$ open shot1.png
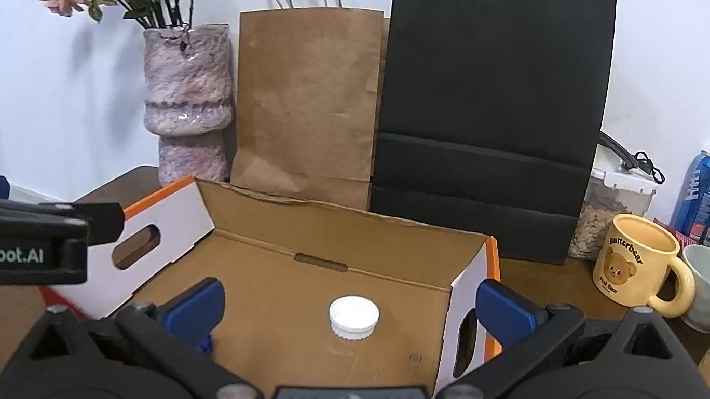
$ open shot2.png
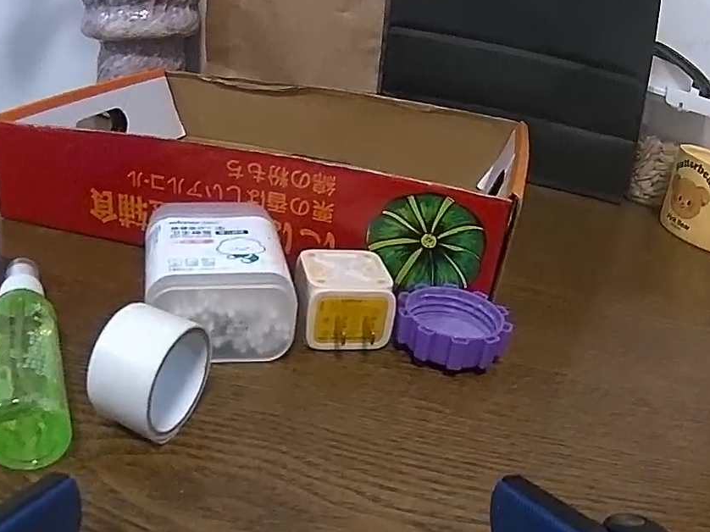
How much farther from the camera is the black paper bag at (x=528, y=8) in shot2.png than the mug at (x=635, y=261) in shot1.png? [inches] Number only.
6.5

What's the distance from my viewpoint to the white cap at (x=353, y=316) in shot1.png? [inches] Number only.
12.0

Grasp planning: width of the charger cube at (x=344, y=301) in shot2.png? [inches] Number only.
1.6

